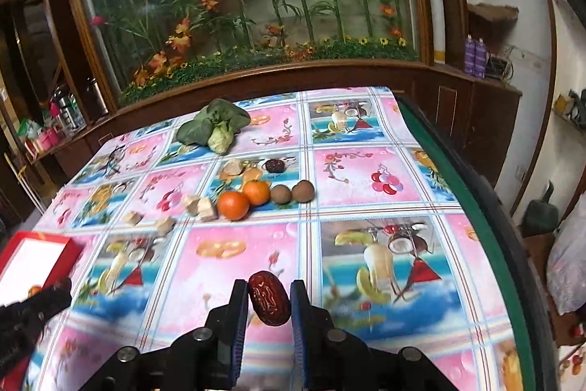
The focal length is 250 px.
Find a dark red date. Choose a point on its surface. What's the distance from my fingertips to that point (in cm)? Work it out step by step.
Where the fingertips would meet: at (269, 294), depth ≈ 12.9 cm
Dark red date: at (270, 302), depth ≈ 11.1 cm
Ahead = object depth - fingertip depth = 11.1 - 12.9 = -1.8 cm
Right of the fingertips ≈ 0.1 cm
Down from the fingertips ≈ -0.1 cm
Straight-line distance = √(ahead² + right² + down²) = √((-1.8)² + 0.1² + (-0.1)²) = 1.8 cm
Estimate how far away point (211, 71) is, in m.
1.053
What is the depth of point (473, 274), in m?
0.163
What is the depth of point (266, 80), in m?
1.014
